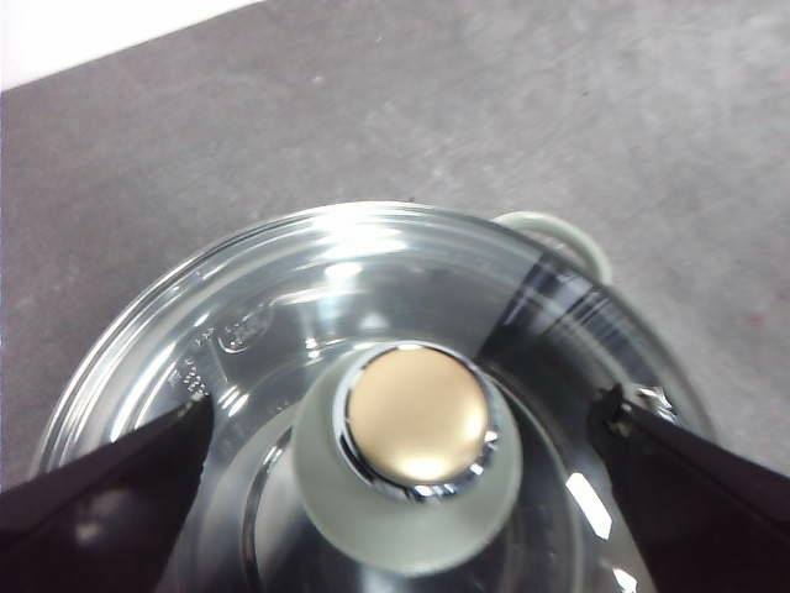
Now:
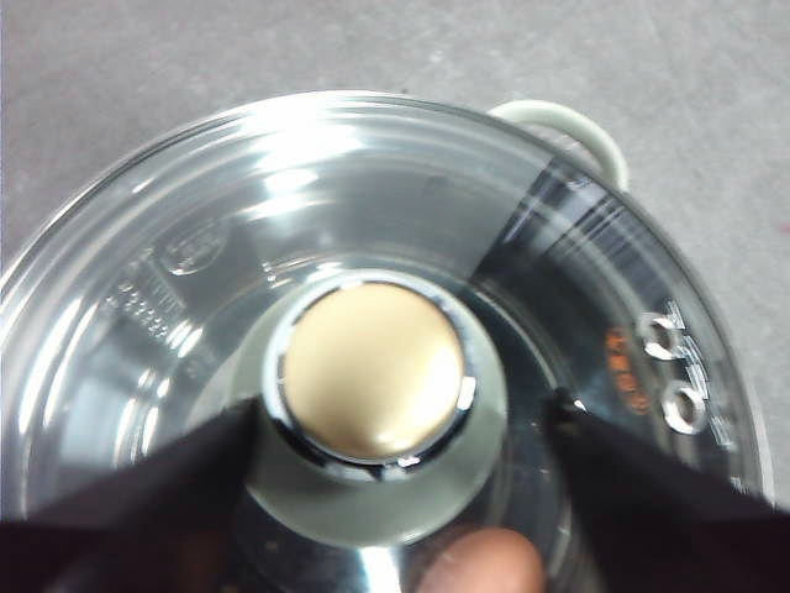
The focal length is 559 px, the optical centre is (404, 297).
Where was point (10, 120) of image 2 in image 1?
[63, 221]
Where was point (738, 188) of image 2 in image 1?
[709, 283]
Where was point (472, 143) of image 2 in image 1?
[478, 243]
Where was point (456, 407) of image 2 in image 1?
[482, 446]
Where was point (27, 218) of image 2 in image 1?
[74, 307]
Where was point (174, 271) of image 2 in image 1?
[227, 349]
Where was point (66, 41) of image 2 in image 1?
[117, 155]
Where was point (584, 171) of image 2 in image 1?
[572, 266]
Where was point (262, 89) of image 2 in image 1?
[288, 197]
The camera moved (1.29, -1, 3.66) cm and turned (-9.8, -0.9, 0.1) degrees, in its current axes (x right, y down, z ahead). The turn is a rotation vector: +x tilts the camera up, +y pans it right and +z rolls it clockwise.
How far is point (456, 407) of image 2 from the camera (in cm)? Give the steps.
Same point in image 1: (482, 446)
Lens distortion: small
Corrected for the turn = (482, 446) rotated by (9.8, 0.9, -0.1) degrees = (489, 347)
Disparity in y = 347 - 407 = -60 px
Pixels from centre = 347 - 297 = 50 px
Depth = (focal length * move down - pixels from centre * move ahead) / disparity = (559 * (-1) - 50 * 3.66) / (-60) = (-559 - 183) / (-60) = -742 / (-60) = 12.4 cm
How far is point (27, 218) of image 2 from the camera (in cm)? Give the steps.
Same point in image 1: (74, 307)
Lens distortion: small
Corrected for the turn = (74, 307) rotated by (9.8, 0.9, -0.1) degrees = (82, 212)
Disparity in x = 82 - 27 = 55 px
Pixels from centre = 82 - 404 = -322 px
Depth = (focal length * move right - pixels from centre * move ahead) / disparity = (559 * 1.29 - (-322) * 3.66) / 55 = (721.11 - (-1178.52)) / 55 = 1899.63 / 55 = 34.5 cm
